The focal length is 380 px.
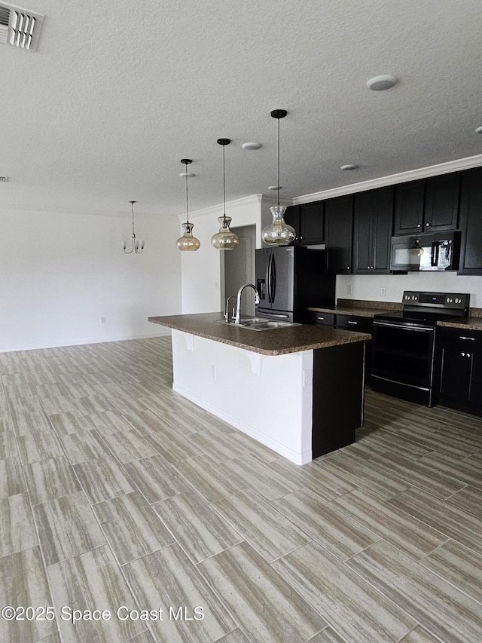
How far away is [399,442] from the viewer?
10.3 ft

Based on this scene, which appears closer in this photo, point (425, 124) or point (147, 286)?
point (425, 124)

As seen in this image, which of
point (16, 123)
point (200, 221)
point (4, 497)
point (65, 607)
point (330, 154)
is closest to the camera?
point (65, 607)

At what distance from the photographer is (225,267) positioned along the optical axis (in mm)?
7648

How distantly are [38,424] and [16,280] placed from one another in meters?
4.13

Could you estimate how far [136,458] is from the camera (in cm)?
288

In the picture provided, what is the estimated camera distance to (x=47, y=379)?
5012mm

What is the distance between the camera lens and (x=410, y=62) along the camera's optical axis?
6.91 ft

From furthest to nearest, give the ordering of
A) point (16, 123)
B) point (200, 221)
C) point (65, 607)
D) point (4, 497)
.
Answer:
1. point (200, 221)
2. point (16, 123)
3. point (4, 497)
4. point (65, 607)

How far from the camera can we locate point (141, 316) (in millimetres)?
8047

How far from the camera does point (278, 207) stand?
3064 mm

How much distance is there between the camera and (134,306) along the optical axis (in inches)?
312

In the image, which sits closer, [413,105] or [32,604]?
[32,604]

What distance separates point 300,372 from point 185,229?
93.7 inches

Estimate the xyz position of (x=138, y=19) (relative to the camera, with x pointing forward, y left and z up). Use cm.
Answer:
(176, 47, 140)

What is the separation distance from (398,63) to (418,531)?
259 centimetres

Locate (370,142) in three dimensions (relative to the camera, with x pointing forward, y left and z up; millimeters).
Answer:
(3406, -1169, 1606)

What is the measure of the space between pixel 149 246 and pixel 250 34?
6.40 m

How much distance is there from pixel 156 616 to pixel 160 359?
15.4 feet

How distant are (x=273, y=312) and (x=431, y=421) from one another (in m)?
2.68

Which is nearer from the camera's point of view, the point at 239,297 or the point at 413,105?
the point at 413,105

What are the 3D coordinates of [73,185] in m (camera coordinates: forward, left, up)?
(5.07, 2.25, 1.82)

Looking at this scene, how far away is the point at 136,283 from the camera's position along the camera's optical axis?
7895mm
